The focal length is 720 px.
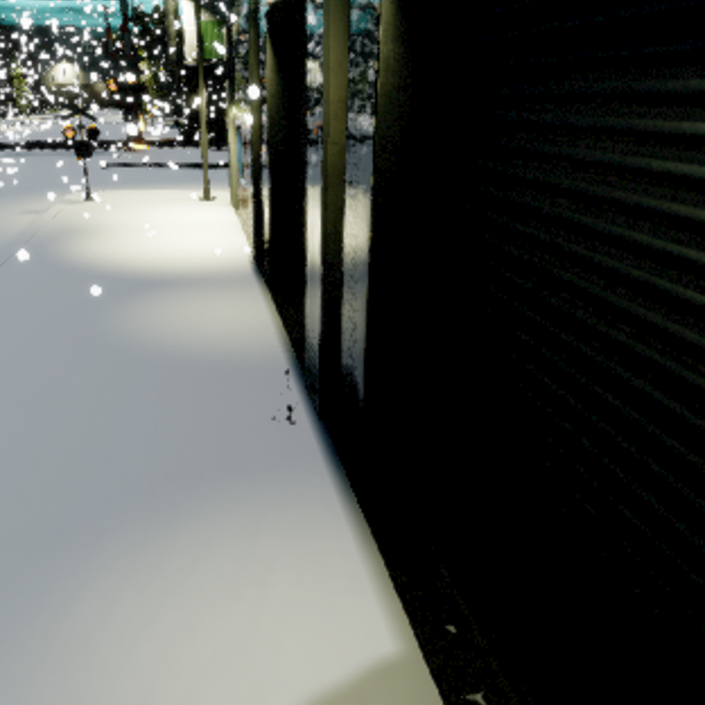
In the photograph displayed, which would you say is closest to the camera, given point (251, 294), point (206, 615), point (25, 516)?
point (206, 615)

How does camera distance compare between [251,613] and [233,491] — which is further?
[233,491]

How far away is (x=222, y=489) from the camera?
6.05 meters

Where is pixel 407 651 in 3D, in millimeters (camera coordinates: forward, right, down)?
(4278, 321, 1829)

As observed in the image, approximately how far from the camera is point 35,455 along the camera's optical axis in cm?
653

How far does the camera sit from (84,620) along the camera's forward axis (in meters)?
4.39

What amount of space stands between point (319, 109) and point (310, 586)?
420 cm

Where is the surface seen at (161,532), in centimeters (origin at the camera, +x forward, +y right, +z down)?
(541, -150, 140)

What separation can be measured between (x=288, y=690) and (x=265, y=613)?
684 millimetres

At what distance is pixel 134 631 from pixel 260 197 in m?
11.2

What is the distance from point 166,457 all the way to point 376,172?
3152 mm

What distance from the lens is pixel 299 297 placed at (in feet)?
40.7

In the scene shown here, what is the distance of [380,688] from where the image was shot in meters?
3.98

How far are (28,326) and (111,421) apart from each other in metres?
3.91

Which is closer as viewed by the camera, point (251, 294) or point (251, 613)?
point (251, 613)

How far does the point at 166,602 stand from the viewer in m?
4.62

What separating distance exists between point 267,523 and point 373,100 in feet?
10.9

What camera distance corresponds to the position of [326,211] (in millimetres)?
6805

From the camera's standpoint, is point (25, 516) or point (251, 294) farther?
point (251, 294)

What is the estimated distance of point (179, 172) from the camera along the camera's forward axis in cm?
3439

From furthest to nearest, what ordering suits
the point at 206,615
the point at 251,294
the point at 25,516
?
the point at 251,294, the point at 25,516, the point at 206,615

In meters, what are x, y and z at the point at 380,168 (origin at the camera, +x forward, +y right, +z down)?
(5.73, 0.19, -1.39)

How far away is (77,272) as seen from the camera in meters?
13.6
